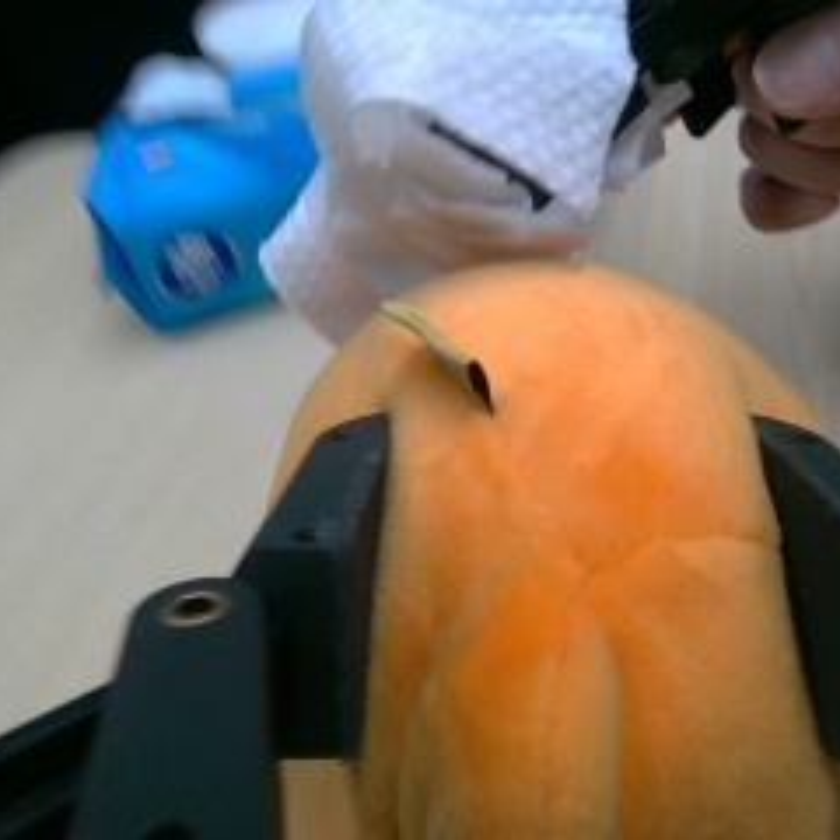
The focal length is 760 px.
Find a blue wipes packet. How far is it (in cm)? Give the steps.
Position in the image: (194, 183)
Opposite edges: (185, 119), (236, 305)
Span in the image = √((236 - 185)² + (305 - 119)²) = 193 px
Physical span ≈ 7.9 cm
Depth = focal length × physical span / span in the image = 760 × 7.9 / 193 = 31.1 cm
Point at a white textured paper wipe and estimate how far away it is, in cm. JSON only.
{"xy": [463, 92], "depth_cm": 11.4}
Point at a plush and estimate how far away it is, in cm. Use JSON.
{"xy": [593, 712], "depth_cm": 7.2}
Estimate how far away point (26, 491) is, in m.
0.29
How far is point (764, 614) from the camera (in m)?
0.08
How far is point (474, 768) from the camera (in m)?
0.07
